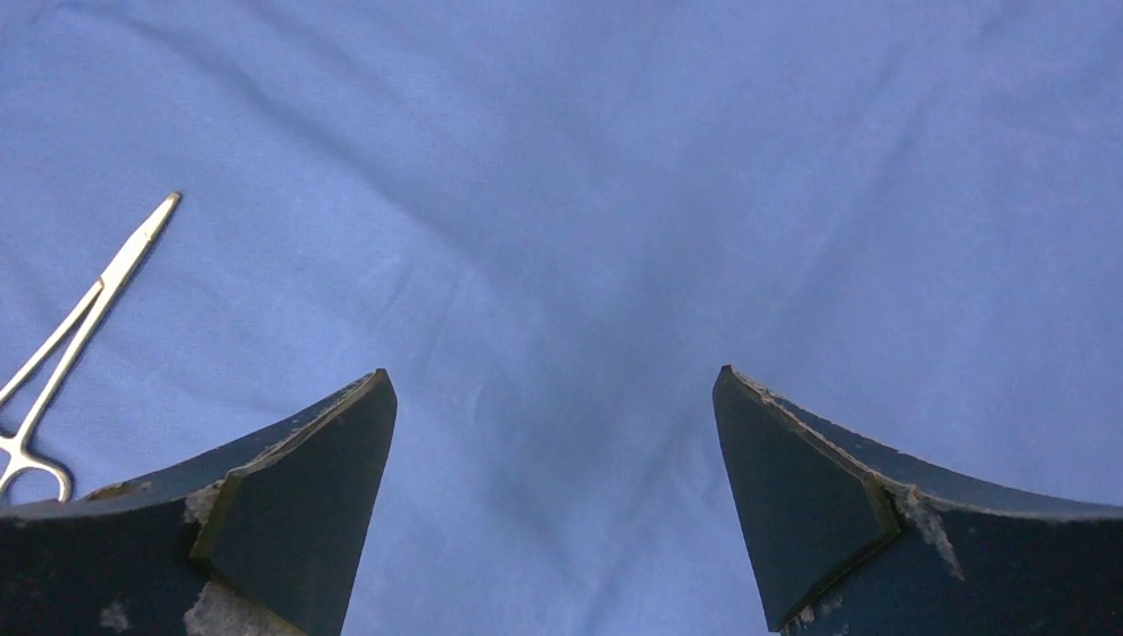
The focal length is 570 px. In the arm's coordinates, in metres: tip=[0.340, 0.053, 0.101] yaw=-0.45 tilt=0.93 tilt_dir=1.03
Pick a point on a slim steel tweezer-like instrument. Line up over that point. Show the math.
Slim steel tweezer-like instrument: at (96, 304)
Going straight down, the gripper lands at: (529, 367)
Gap right in the image ≈ -0.168 m
Gap up in the image ≈ 0.024 m
Image right, in the arm's axes = (cos(yaw), sin(yaw)) = (cos(-0.45), sin(-0.45)) = (0.900, -0.435)
Image up, in the arm's axes = (-sin(yaw), cos(yaw)) = (0.435, 0.900)
Move = gap right × image right + gap up × image up = -0.168 × (0.900, -0.435) + 0.024 × (0.435, 0.900) = (-0.141, 0.095) m
New position = tip + move = (0.340, 0.053) + (-0.141, 0.095) = (0.199, 0.148) m
Distance to move = √((-0.141)² + 0.095²) = 0.170 m
Lined up already (within 0.02 m)? 0.170 ≥ 0.02, so no
